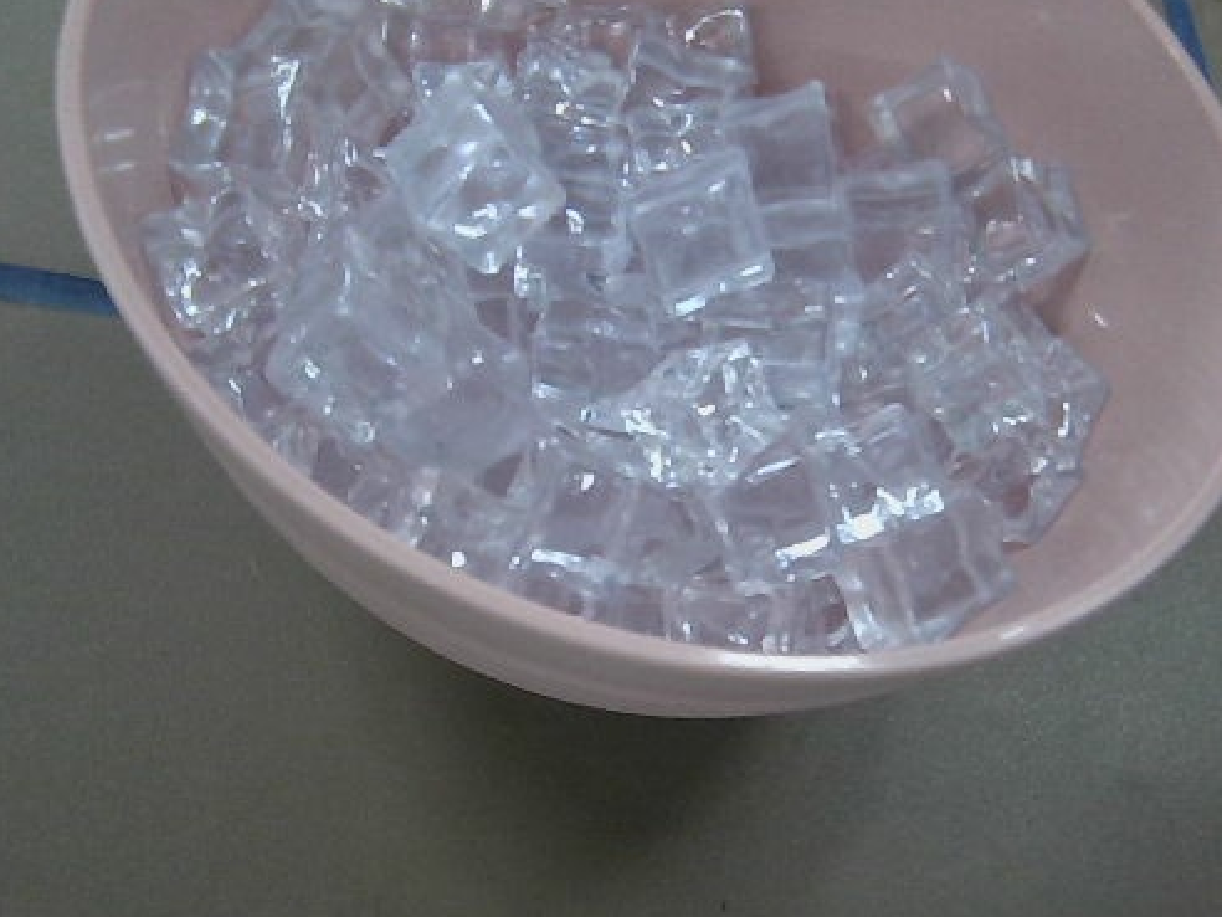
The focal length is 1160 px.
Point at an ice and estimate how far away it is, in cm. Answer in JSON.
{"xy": [696, 227], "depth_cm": 21.9}
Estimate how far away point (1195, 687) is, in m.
0.281
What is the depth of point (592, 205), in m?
0.222
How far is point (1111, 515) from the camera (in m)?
0.202
